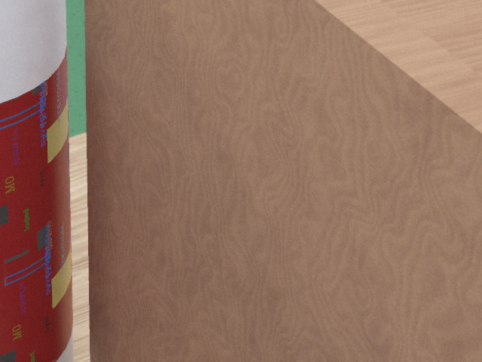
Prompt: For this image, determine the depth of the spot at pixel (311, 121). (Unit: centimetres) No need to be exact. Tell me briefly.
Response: Roughly 38 cm.

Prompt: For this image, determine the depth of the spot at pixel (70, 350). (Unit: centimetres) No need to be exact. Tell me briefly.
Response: Roughly 57 cm.

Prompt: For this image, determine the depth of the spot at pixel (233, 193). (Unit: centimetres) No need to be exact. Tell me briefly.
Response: Roughly 43 cm.

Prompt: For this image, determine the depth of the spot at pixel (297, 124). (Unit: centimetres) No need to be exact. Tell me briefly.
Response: Roughly 38 cm.

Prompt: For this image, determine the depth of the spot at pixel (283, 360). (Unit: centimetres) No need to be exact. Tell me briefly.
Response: Roughly 42 cm.

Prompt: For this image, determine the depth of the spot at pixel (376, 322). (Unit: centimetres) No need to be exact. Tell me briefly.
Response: Roughly 37 cm.

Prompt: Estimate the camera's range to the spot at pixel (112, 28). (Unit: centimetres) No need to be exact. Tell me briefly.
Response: Roughly 47 cm from the viewpoint.

